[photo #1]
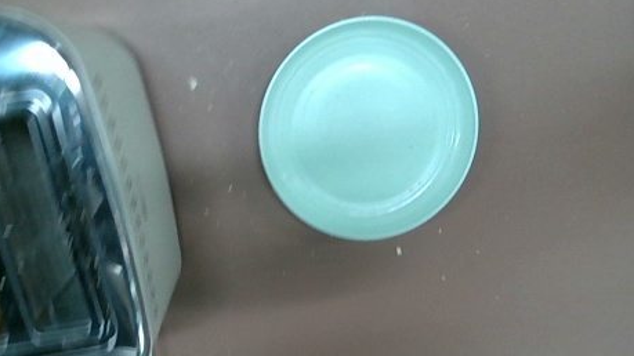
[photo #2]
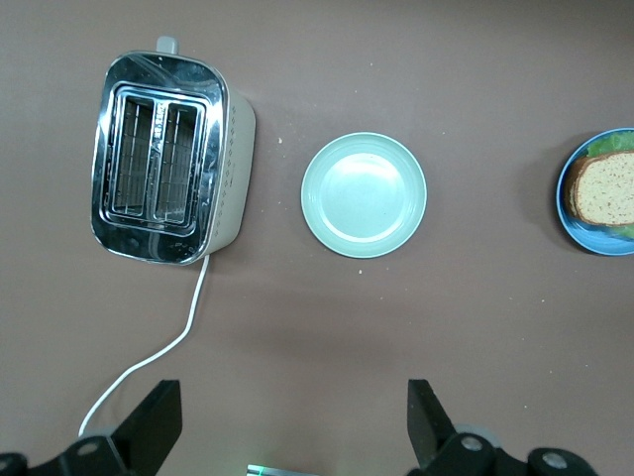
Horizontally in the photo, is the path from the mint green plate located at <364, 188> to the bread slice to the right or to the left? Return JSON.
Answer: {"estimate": "right"}
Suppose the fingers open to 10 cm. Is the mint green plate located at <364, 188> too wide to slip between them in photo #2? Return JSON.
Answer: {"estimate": true}
